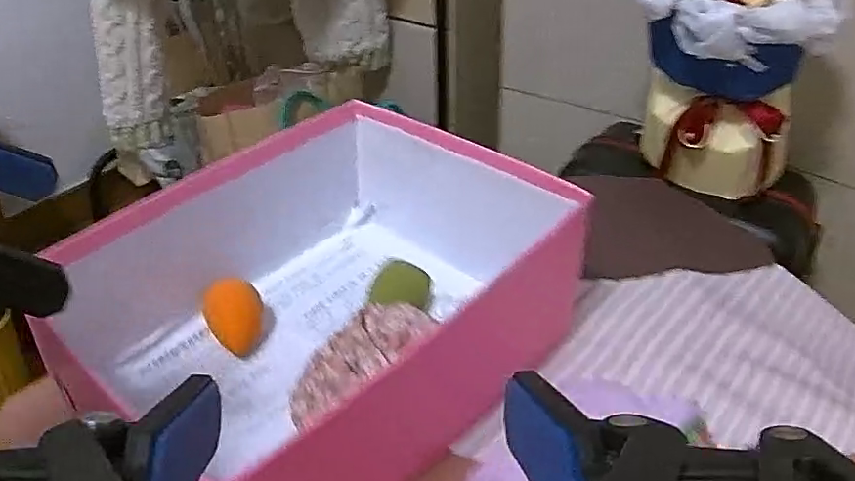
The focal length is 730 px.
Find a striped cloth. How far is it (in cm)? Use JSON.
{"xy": [753, 348], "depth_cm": 46.3}
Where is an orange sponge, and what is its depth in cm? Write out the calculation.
Location: (233, 309)
Edges: (233, 278), (233, 354)
Apparent span = 354 - 278 = 76 px
Physical span ≈ 5.1 cm
Depth = focal length × physical span / apparent span = 730 × 5.1 / 76 = 49.0 cm
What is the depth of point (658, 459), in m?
0.084
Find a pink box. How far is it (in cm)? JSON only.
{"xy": [363, 185], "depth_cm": 58.4}
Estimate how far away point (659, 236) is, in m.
0.586
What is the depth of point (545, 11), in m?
1.100
